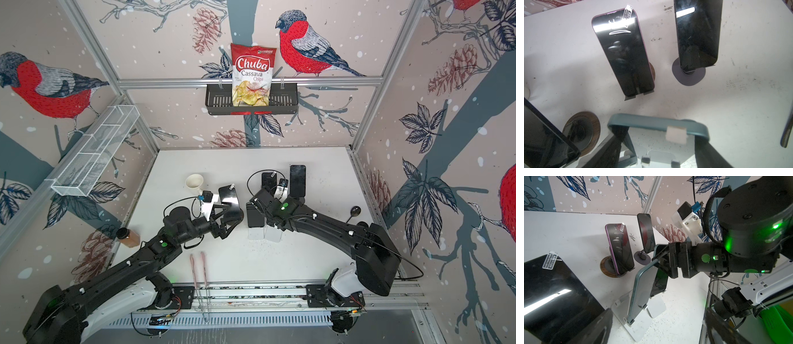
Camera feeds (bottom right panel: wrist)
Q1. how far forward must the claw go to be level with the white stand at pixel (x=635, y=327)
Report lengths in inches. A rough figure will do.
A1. 3

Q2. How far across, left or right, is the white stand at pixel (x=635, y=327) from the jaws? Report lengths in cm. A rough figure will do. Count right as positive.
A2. -6

